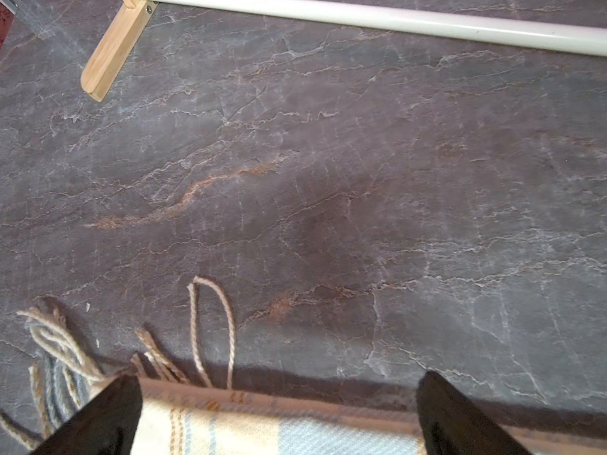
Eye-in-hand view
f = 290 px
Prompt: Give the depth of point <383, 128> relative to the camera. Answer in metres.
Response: roughly 0.219 metres

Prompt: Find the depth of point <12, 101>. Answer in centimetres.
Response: roughly 29.1 centimetres

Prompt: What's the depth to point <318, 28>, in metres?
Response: roughly 0.252 metres

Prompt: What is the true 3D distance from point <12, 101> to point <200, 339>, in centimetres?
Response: roughly 34.0 centimetres

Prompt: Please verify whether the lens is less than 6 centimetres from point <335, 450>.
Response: no

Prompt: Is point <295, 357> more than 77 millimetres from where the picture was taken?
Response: yes

